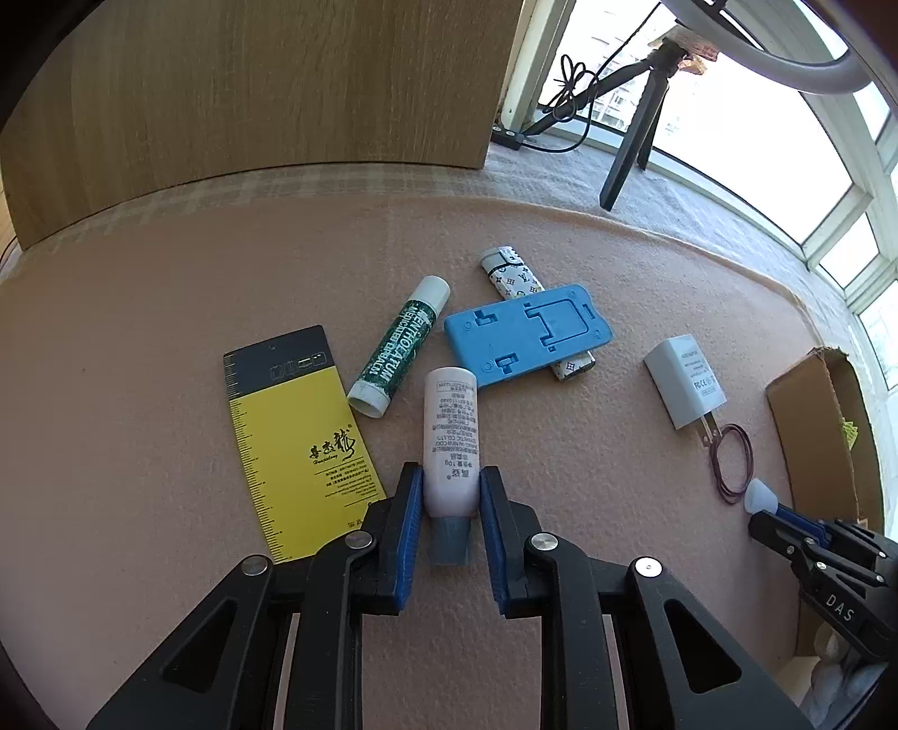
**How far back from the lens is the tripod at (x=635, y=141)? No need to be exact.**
Close to 22 centimeters.

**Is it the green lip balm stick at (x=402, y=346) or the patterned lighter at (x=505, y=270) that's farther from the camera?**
It would be the patterned lighter.

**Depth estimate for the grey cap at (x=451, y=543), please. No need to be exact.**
Approximately 11 centimeters.

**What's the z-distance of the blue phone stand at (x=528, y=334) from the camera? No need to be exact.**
Estimated at 15 centimeters.

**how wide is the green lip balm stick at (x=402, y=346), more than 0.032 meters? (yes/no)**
no

